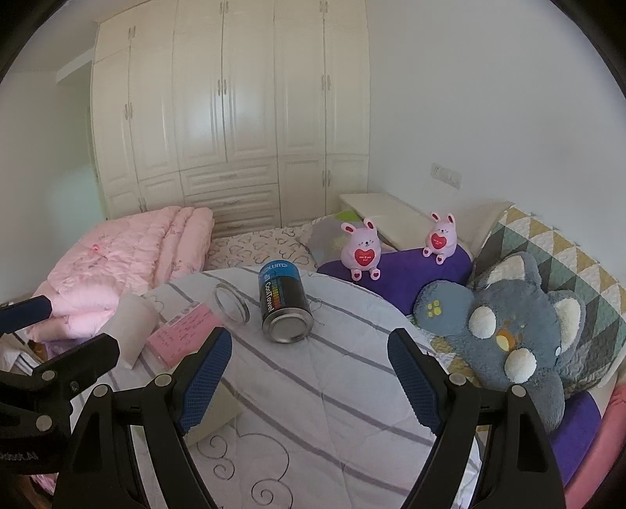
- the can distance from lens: 0.3 m
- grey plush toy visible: Yep
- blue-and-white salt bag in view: Nope
